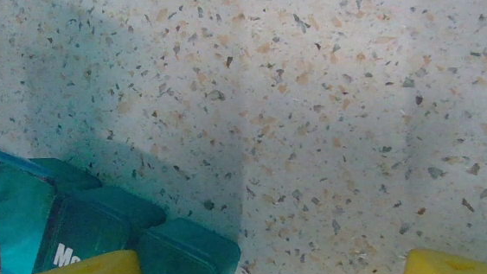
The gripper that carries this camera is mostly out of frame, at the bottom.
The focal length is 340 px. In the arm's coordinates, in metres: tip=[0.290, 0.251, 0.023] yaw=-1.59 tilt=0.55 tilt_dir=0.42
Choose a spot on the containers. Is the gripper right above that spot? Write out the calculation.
Containers: at (101, 232)
Spot straight below the gripper: (283, 252)
Gap right in the image ≈ -0.051 m
Gap up in the image ≈ 0.007 m
Image right, in the arm's axes = (cos(yaw), sin(yaw)) = (cos(-1.59), sin(-1.59)) = (-0.019, -1.000)
Image up, in the arm's axes = (-sin(yaw), cos(yaw)) = (1.000, -0.019)
Move = gap right × image right + gap up × image up = -0.051 × (-0.019, -1.000) + 0.007 × (1.000, -0.019) = (0.008, 0.051) m
New position = tip + move = (0.290, 0.251) + (0.008, 0.051) = (0.298, 0.302) m
Distance to move = √(0.008² + 0.051²) = 0.052 m
Lined up (within 0.02 m)? 0.052 ≥ 0.02, so no
